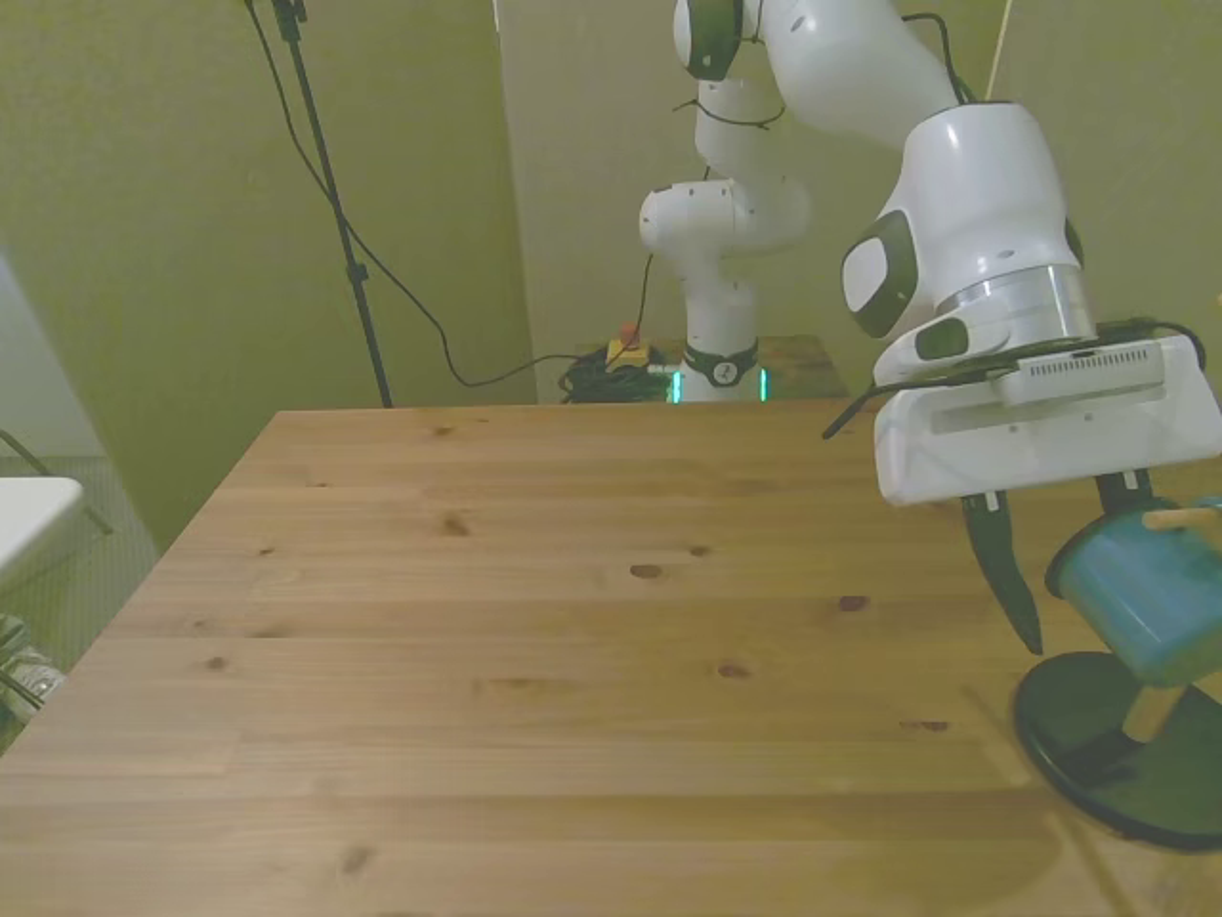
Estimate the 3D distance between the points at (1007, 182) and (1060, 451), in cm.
16.6
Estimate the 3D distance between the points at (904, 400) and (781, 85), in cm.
36.5
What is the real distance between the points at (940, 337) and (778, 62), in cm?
35.0
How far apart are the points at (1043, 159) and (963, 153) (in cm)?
4.7
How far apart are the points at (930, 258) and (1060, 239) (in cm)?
7.4
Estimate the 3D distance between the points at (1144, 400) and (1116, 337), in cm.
4.7
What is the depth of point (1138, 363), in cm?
46.1
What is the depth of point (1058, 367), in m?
0.452
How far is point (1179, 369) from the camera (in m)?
0.458
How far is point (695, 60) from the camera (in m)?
0.785
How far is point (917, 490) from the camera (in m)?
0.460
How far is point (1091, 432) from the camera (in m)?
0.456
